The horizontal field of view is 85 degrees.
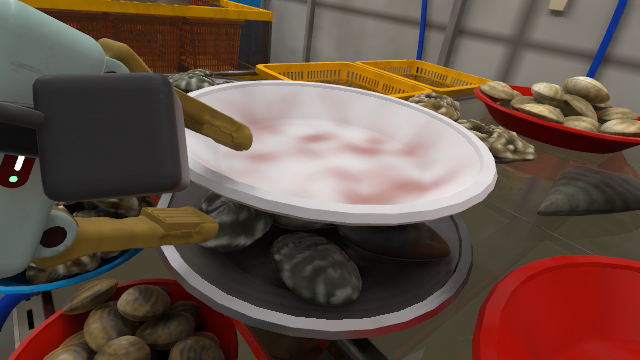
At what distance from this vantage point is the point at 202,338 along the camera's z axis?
1.759ft

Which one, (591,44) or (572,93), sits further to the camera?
(591,44)

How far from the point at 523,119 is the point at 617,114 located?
238mm

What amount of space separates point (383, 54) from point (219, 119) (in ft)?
8.021

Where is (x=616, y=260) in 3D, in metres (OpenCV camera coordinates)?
(0.259, 0.070, 0.305)

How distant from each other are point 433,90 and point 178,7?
119.9 cm

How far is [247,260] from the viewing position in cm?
31.6

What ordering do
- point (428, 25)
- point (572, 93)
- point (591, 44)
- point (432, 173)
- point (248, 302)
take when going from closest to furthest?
point (248, 302) → point (432, 173) → point (572, 93) → point (591, 44) → point (428, 25)

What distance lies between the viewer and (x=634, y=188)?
0.492 meters

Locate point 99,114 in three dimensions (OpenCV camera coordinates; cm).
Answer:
(-4.1, -1.2, 6.5)

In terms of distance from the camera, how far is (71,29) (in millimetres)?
110

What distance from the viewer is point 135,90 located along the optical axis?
66mm

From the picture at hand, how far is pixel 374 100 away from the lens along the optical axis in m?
0.442

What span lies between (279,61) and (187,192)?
3.271m

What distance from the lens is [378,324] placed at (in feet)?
0.807

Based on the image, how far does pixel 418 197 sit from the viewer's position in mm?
301

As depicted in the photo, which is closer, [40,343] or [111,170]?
[111,170]

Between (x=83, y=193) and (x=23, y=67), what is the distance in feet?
0.214

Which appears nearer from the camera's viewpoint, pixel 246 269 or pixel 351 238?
pixel 246 269

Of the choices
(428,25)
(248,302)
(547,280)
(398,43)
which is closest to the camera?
(248,302)

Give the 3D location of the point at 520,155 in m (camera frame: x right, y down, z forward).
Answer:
(0.317, -0.039, 0.552)

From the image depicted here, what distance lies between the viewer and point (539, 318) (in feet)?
0.877

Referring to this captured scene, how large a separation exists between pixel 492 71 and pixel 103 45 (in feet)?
6.906
